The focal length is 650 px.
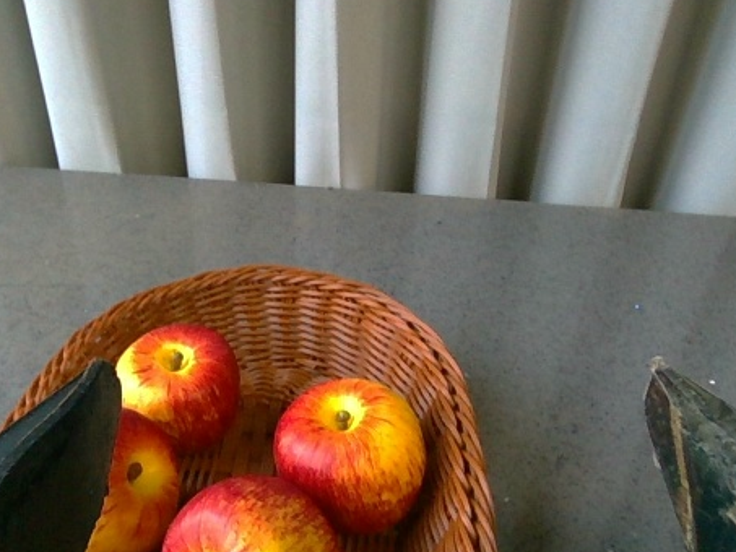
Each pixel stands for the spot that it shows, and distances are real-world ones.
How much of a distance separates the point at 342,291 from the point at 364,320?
24 mm

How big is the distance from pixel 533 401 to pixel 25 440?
1.341 ft

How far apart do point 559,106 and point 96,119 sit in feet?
1.53

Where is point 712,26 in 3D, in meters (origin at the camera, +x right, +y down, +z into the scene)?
(0.315, -0.229, 0.606)

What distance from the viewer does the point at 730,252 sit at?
0.63 metres

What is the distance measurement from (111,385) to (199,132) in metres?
0.59

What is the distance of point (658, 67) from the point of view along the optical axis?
2.006 ft

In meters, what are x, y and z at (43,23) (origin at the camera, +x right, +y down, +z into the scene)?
(-0.310, -0.241, 0.583)

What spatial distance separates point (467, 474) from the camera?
304 mm

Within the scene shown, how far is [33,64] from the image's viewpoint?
2.170 ft

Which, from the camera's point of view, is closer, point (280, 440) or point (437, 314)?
point (280, 440)

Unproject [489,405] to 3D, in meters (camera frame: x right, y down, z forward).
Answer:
(0.081, 0.086, 0.444)

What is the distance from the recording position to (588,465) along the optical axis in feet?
1.34

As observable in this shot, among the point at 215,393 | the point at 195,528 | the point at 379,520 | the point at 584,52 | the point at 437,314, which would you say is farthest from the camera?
the point at 584,52

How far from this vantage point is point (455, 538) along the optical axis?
0.28 m

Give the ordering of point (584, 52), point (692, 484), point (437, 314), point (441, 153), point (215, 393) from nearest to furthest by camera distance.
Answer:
point (692, 484)
point (215, 393)
point (437, 314)
point (584, 52)
point (441, 153)

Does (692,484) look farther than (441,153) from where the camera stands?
No

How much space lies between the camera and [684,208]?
2.285ft

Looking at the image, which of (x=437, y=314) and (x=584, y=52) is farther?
(x=584, y=52)

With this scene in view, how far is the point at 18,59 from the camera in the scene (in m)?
0.65

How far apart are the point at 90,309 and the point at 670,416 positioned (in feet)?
1.58

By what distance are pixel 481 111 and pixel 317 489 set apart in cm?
43.8

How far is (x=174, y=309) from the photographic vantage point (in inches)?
16.25
